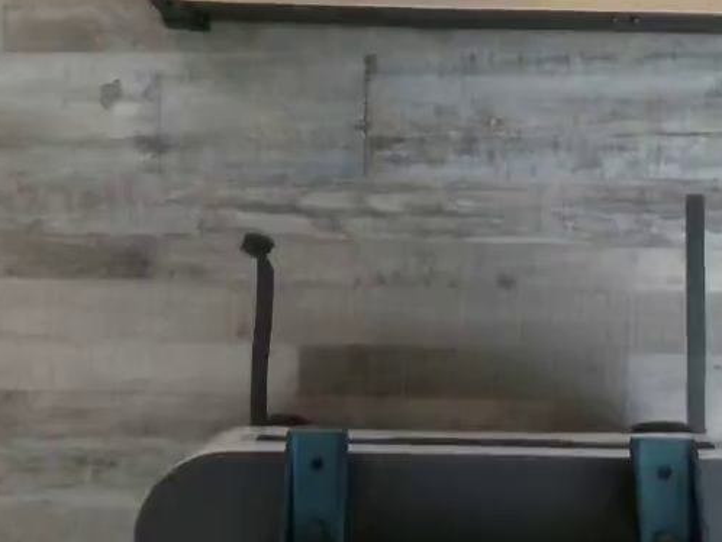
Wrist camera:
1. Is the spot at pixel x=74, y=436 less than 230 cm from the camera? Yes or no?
yes
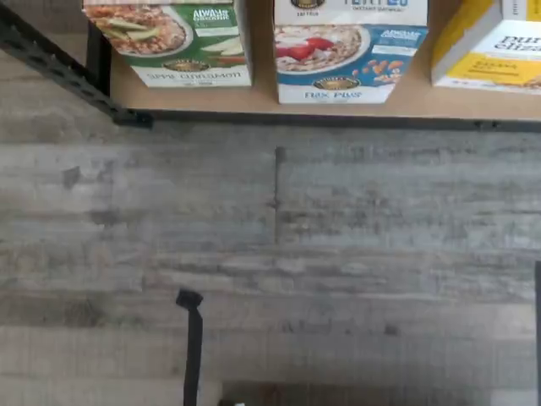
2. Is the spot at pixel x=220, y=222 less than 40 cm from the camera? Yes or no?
no
